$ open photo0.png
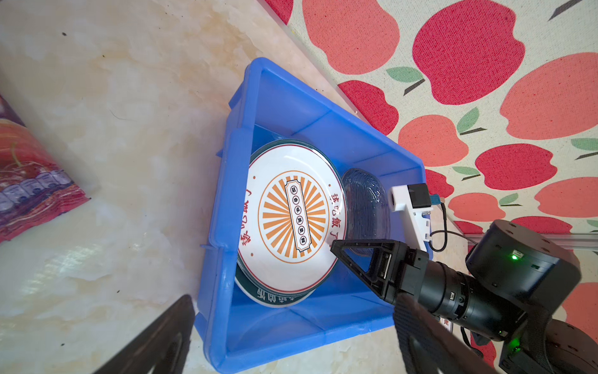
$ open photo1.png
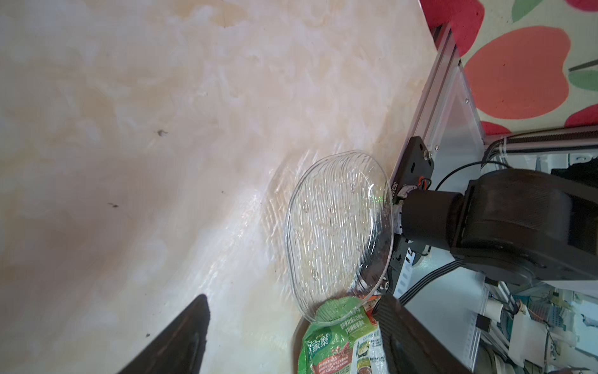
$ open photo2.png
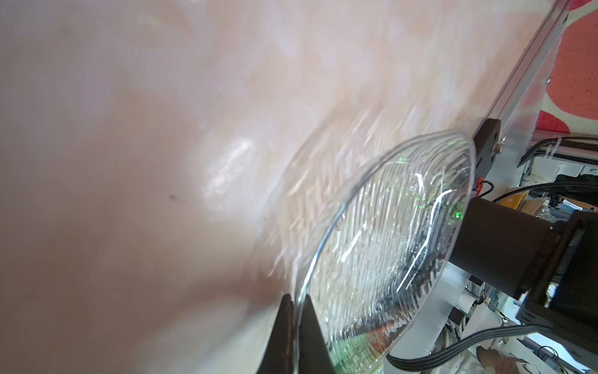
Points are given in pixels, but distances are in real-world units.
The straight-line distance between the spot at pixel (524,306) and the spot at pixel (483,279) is 3.1 centimetres.
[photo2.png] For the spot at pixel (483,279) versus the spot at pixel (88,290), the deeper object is the spot at pixel (483,279).
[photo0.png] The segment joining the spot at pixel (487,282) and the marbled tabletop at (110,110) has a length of 41.7 centimetres.
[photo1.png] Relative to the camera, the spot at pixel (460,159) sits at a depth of 41.7 centimetres.
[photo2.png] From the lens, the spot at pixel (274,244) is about 8.5 centimetres away.
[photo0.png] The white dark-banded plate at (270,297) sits 24.1 centimetres from the camera.
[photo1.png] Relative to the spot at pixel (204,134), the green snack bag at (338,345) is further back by 7.4 centimetres.
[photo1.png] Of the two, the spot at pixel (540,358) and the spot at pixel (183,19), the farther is the spot at pixel (540,358).
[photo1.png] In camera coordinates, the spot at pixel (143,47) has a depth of 11.7 centimetres.
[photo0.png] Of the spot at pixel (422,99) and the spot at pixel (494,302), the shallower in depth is the spot at pixel (494,302).
